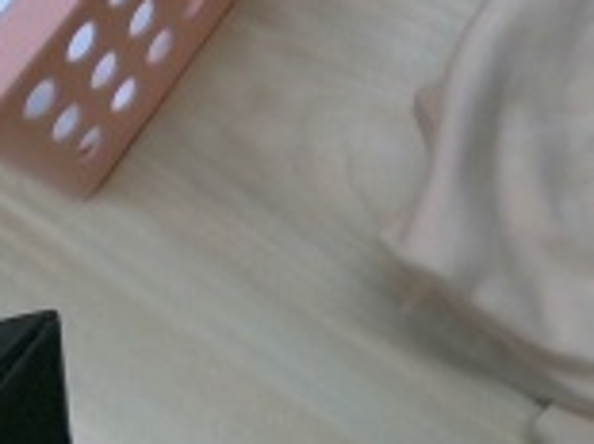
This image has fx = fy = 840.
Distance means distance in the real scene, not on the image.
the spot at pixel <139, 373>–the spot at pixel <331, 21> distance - 10.9 cm
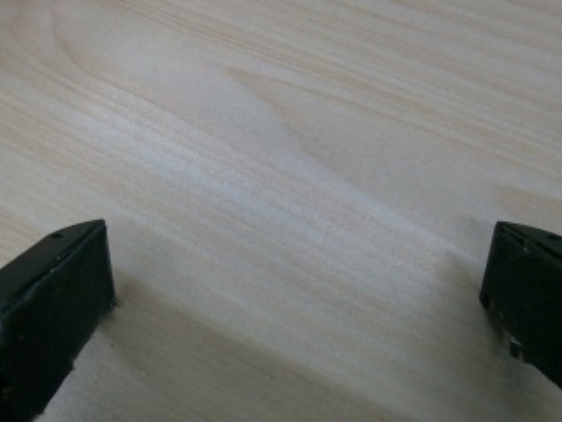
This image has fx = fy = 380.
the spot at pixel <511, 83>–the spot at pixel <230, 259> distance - 10.2 cm
